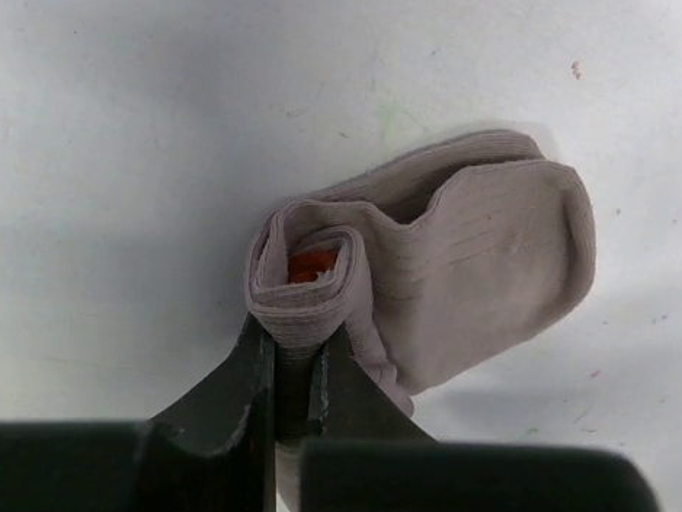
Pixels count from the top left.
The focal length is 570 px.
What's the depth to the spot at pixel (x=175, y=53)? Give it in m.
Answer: Estimated at 0.122 meters.
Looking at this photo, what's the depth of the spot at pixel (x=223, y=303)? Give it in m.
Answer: Close to 0.158 meters.
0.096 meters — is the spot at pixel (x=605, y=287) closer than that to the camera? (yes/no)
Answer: No.
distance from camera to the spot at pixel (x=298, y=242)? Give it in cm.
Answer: Close to 15.2 centimeters.
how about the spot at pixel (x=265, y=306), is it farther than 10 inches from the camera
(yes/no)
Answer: No.
